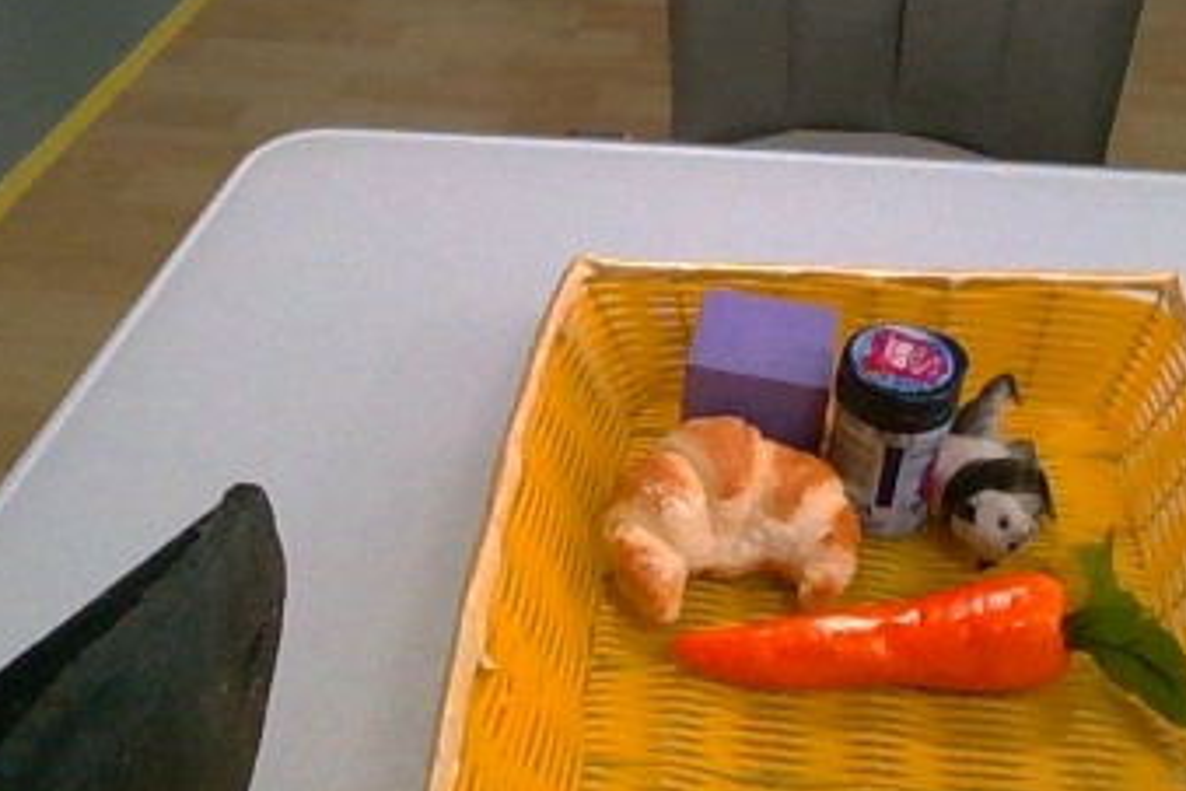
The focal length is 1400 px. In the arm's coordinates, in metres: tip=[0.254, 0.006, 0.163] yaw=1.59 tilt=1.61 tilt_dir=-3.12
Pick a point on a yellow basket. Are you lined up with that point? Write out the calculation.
Yellow basket: at (477, 726)
Spot straight below the gripper: below the picture
Error right in the picture ≈ -0.065 m
Error up in the picture ≈ 0.215 m
Picture right, in the arm's axes = (cos(yaw), sin(yaw)) = (cos(1.59), sin(1.59)) = (-0.019, 1.000)
Picture up, in the arm's axes = (-sin(yaw), cos(yaw)) = (-1.000, -0.019)
Move = error right × picture right + error up × picture up = -0.065 × (-0.019, 1.000) + 0.215 × (-1.000, -0.019) = (-0.214, -0.069) m
Goal = tip + move = (0.254, 0.006) + (-0.214, -0.069) = (0.040, -0.063) m
Length of the move = √((-0.214)² + (-0.069)²) = 0.225 m
Lined up (within 0.02 m)? 0.225 ≥ 0.02, so no
